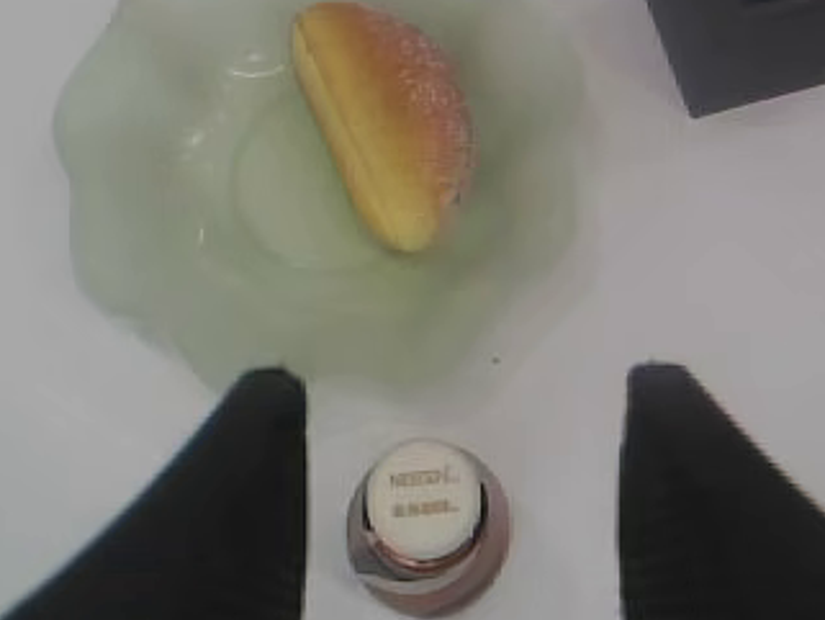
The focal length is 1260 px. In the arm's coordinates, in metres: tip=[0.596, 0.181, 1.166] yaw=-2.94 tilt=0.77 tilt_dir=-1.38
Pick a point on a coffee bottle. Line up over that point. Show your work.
Coffee bottle: pixel (427, 515)
Going straight down, the gripper lands at: (442, 606)
Gap right in the image ≈ -0.005 m
Gap up in the image ≈ 0.019 m
Image right, in the arm's axes = (cos(yaw), sin(yaw)) = (cos(-2.94), sin(-2.94)) = (-0.980, -0.200)
Image up, in the arm's axes = (-sin(yaw), cos(yaw)) = (0.200, -0.980)
Move = gap right × image right + gap up × image up = -0.005 × (-0.980, -0.200) + 0.019 × (0.200, -0.980) = (0.009, -0.018) m
Goal = tip + move = (0.596, 0.181) + (0.009, -0.018) = (0.605, 0.163) m
Length of the move = √(0.009² + (-0.018)²) = 0.02012 m
Lined up already (within 0.02 m)? 0.02012 ≥ 0.02, so no
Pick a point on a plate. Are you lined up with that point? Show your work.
Plate: pixel (134, 171)
Going straight down, the gripper lands at: (442, 606)
Gap right in the image ≈ -0.130 m
Gap up in the image ≈ 0.170 m
Image right, in the arm's axes = (cos(yaw), sin(yaw)) = (cos(-2.94), sin(-2.94)) = (-0.980, -0.200)
Image up, in the arm's axes = (-sin(yaw), cos(yaw)) = (0.200, -0.980)
Move = gap right × image right + gap up × image up = -0.130 × (-0.980, -0.200) + 0.170 × (0.200, -0.980) = (0.161, -0.141) m
Goal = tip + move = (0.596, 0.181) + (0.161, -0.141) = (0.757, 0.040) m
Length of the move = √(0.161² + (-0.141)²) = 0.214 m
Lined up (within 0.02 m)? 0.214 ≥ 0.02, so no
